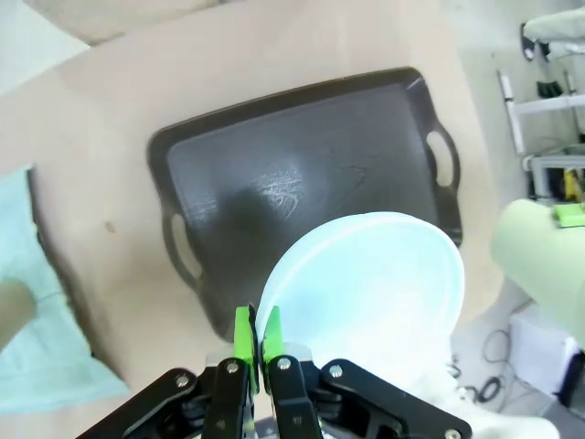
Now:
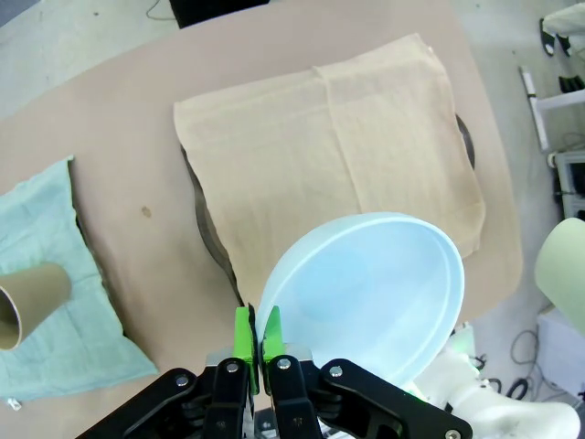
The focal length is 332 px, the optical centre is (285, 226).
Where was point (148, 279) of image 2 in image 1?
[114, 298]
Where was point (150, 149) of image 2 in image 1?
[114, 160]
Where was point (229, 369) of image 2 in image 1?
on the gripper
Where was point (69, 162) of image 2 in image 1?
[28, 172]
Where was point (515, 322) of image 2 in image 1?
[487, 323]
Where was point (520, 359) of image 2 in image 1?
[492, 358]
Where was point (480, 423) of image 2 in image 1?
hidden
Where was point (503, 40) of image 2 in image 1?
[482, 43]
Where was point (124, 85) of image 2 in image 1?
[88, 89]
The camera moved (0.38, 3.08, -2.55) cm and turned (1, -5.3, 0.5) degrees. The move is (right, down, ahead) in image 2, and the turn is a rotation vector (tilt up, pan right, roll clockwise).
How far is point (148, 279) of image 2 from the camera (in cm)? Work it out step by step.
Same point in image 1: (114, 298)
Lens distortion: too large to triangulate
Depth by eye: about 44.5 cm
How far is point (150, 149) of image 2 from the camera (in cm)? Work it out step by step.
Same point in image 1: (114, 160)
Lens distortion: too large to triangulate
Depth by eye: about 42.6 cm
